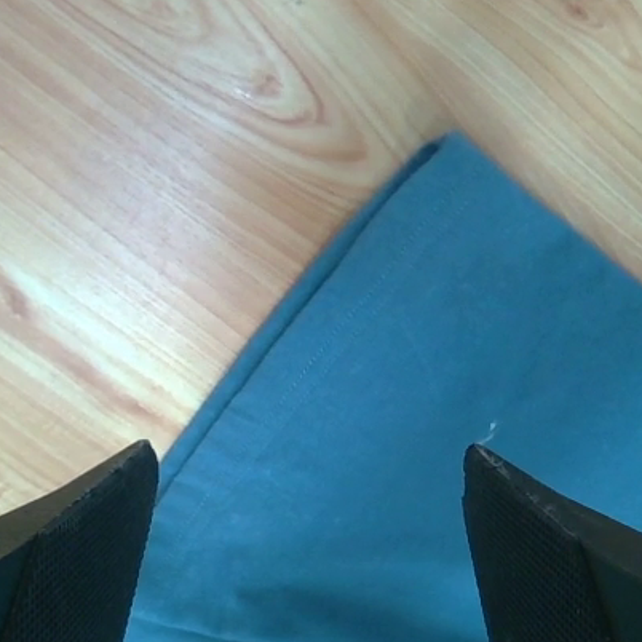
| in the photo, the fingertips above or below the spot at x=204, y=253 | below |
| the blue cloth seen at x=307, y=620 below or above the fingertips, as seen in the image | below |
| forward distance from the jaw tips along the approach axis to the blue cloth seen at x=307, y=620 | 1.6 cm |
